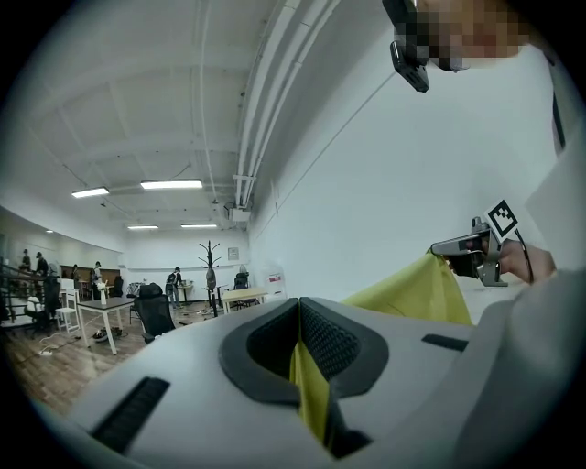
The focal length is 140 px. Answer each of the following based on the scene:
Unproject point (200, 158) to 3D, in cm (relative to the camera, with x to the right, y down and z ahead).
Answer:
(-199.1, -155.8, 239.0)

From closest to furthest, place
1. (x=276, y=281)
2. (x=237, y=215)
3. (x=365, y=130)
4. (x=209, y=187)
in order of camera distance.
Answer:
1. (x=365, y=130)
2. (x=276, y=281)
3. (x=209, y=187)
4. (x=237, y=215)

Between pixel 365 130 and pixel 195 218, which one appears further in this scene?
pixel 195 218

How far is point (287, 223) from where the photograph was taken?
1.802 metres

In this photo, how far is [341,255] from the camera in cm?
94.3

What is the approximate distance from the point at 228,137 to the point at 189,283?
16.976 feet

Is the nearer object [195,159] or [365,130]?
[365,130]

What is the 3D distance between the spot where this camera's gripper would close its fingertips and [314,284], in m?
1.240

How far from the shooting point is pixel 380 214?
25.90 inches

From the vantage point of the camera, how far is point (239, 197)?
2748 mm

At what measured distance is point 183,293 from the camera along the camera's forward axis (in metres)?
4.328

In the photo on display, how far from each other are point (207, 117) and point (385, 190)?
9.200ft

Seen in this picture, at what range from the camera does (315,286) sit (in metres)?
1.239

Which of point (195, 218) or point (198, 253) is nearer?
point (195, 218)

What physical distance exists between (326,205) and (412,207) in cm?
64.0

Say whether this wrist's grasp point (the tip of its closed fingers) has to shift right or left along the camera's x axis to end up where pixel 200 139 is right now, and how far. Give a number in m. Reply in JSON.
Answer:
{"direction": "left", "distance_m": 1.738}

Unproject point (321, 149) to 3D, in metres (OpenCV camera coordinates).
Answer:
(0.227, -0.704, 1.062)

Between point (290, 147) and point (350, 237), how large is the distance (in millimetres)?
1473

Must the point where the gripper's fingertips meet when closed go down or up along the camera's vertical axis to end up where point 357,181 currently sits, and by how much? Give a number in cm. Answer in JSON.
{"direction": "up", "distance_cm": 36.5}

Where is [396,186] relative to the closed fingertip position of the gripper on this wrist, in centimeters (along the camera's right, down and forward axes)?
(48.0, -27.7, 45.5)

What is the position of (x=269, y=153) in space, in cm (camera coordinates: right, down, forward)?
(-48.4, -150.4, 239.7)

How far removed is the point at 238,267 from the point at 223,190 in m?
3.149

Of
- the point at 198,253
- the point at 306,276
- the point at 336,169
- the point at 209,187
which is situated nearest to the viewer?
the point at 336,169

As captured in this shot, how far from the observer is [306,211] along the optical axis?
1.358 meters

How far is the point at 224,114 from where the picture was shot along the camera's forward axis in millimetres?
1761

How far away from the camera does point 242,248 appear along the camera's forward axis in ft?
17.904

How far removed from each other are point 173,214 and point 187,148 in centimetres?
308.9
